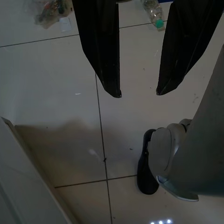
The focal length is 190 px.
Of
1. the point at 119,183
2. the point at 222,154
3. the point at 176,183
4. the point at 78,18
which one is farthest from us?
the point at 119,183

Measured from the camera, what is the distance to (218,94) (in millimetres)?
111

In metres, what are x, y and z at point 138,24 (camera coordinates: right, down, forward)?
(0.104, -0.338, 0.716)

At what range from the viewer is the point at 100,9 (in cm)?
6.6

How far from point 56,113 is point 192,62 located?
607 mm

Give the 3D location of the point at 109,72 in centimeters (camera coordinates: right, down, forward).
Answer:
(-0.1, -1.8, 8.3)

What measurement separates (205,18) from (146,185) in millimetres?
552

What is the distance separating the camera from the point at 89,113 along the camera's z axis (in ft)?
2.090

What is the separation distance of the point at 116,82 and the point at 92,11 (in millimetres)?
33

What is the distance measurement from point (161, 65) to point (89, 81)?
1.912ft

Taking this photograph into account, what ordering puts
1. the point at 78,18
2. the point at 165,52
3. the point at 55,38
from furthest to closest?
1. the point at 55,38
2. the point at 165,52
3. the point at 78,18

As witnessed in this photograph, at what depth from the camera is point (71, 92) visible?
66.2cm

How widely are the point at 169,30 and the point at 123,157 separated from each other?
538 mm

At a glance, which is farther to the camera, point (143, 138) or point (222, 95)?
point (143, 138)

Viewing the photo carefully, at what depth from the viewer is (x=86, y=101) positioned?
649 mm

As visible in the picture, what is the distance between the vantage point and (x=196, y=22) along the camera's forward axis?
2.66 inches

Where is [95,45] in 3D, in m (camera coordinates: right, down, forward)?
(-0.006, -0.026, 0.073)

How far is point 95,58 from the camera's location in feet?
0.255

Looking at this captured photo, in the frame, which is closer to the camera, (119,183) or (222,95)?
(222,95)

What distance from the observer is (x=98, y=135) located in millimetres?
614

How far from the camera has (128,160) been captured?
23.07 inches

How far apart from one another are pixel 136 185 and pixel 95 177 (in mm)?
131

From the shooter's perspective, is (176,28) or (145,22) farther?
(145,22)
